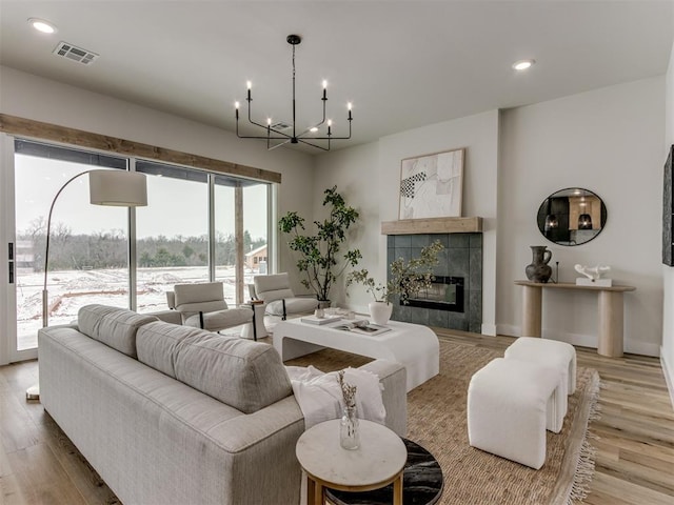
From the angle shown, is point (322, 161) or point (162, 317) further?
point (322, 161)

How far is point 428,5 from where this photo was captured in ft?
8.91

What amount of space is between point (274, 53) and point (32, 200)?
10.1ft

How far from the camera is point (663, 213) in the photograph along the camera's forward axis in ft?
11.3

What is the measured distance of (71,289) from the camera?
4191 millimetres

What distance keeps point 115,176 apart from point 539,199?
4.82 m

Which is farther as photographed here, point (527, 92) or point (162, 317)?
point (527, 92)

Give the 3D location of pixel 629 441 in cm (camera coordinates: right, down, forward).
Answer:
(179, 116, 219)

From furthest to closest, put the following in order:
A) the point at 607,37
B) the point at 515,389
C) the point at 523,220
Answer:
the point at 523,220 → the point at 607,37 → the point at 515,389

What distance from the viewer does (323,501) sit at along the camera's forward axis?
1130 millimetres

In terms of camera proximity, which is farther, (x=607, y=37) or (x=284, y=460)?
(x=607, y=37)

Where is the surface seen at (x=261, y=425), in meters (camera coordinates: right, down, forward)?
(-0.24, 0.56, 1.16)

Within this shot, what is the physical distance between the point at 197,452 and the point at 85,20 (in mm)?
3452

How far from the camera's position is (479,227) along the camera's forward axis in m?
4.83

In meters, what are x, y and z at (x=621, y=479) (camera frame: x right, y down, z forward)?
(1.47, 1.17, 1.84)

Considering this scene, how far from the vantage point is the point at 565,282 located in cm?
445

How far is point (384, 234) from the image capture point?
584cm

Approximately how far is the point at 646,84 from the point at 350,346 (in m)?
4.36

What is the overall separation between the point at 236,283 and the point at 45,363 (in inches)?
143

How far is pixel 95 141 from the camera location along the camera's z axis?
4.22 metres

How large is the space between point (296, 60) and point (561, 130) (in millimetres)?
3381

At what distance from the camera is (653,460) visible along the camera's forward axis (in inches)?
78.9

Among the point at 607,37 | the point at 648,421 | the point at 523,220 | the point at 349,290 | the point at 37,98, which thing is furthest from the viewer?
the point at 349,290
